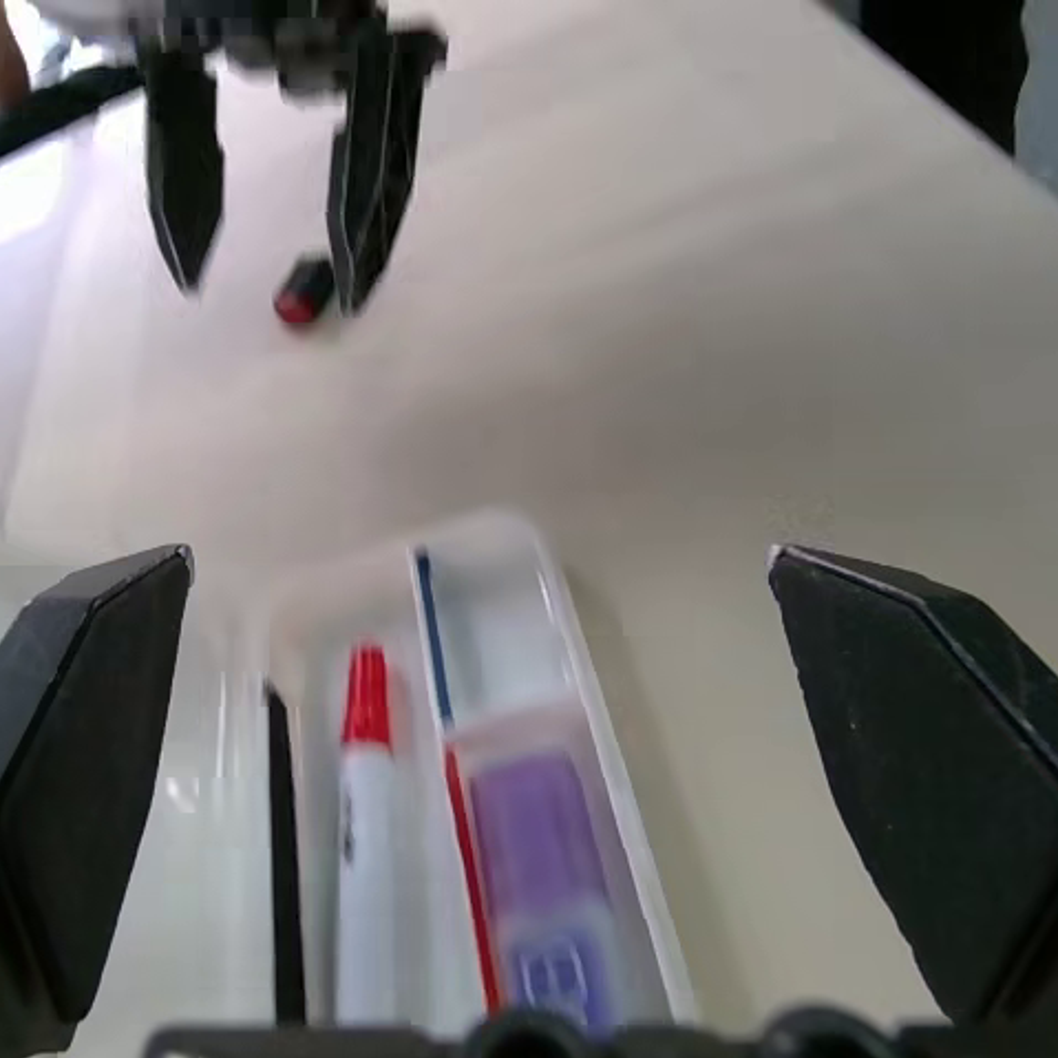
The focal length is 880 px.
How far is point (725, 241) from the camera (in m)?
0.303
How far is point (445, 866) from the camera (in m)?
0.206
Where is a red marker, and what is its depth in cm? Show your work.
Location: (363, 778)
Endpoints: (340, 833), (395, 832)
Size in the image = sqrt((395 - 340)^2 + (833 - 832)^2) = 55 px
Actual size: about 1.3 cm
Distance = focal length * actual size / size in the image = 880 * 1.3 / 55 = 20.8 cm
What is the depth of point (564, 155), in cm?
37.6
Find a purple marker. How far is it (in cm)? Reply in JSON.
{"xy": [542, 869], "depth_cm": 19.3}
